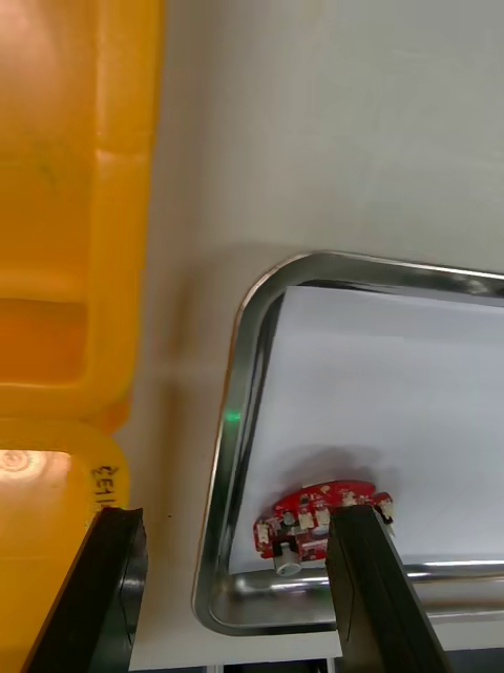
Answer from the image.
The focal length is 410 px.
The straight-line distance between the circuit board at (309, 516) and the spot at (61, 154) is 24 cm.
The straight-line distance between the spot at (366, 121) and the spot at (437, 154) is 4 cm.
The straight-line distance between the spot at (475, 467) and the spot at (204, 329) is 21 cm.
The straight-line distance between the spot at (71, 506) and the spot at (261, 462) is 12 cm.
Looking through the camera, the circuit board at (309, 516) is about 25 cm away.
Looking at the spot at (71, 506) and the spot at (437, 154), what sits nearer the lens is the spot at (437, 154).
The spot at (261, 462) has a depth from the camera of 25 cm.
